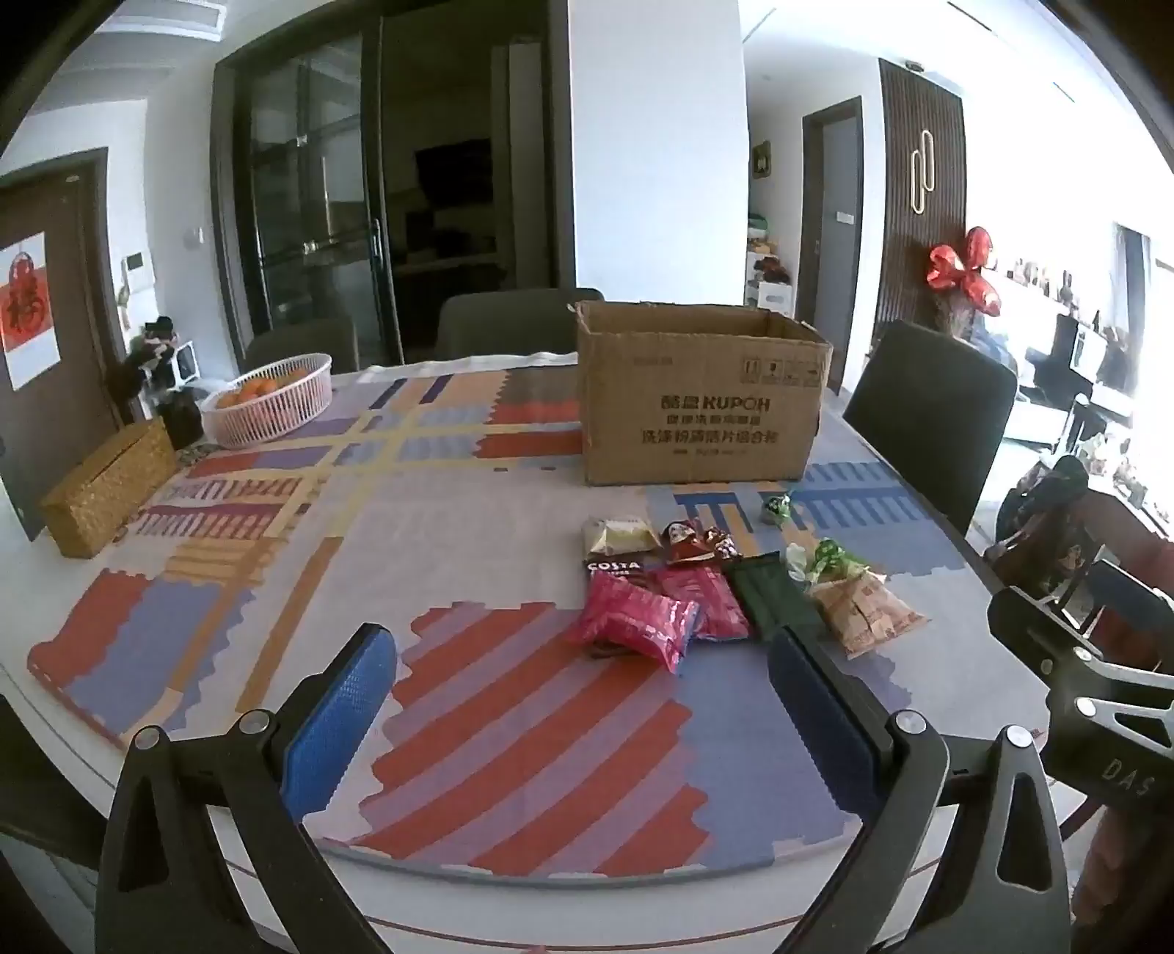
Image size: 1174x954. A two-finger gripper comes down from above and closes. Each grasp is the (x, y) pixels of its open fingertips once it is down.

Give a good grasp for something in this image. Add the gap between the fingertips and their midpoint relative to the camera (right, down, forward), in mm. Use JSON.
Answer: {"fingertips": [[759, 503], [790, 537]], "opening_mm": 53, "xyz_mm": [170, 18, 373]}

